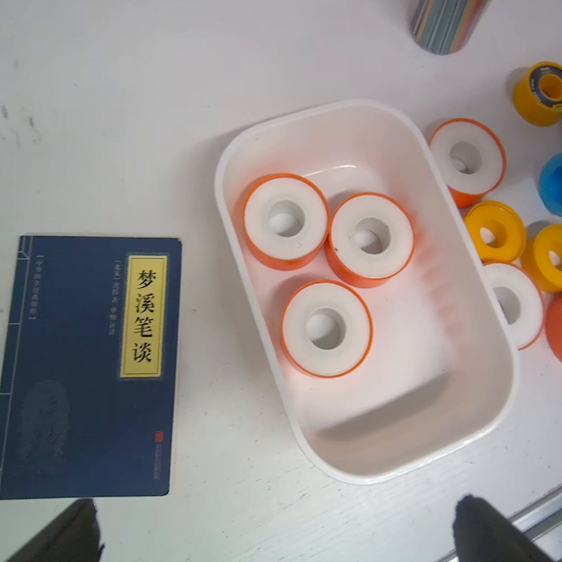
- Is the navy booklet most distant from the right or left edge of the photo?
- right
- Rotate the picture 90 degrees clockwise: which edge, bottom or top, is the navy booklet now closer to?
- top
